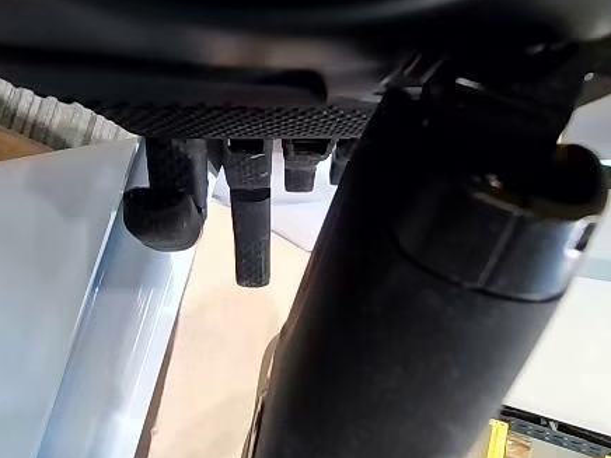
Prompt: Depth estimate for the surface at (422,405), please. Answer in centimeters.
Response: 6.7 cm.

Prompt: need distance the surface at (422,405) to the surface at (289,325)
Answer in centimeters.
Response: 2.4 cm.

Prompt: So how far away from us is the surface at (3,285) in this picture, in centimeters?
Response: 19.2 cm.

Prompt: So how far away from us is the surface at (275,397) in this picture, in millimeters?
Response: 78 mm.

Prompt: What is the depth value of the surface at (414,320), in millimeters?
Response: 62 mm.

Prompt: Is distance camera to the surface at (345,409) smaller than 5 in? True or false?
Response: True.

